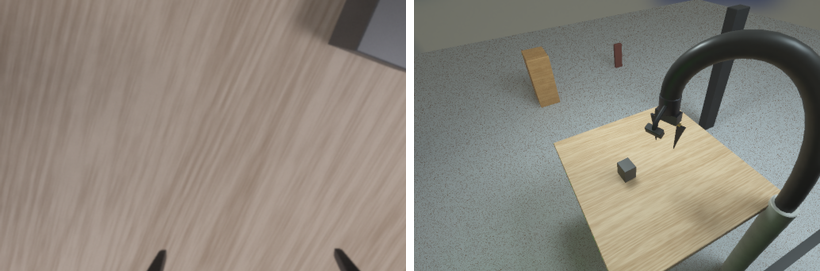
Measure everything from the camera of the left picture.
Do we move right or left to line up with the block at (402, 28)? My answer: right.
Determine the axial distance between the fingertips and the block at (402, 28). 11.2 centimetres or so.
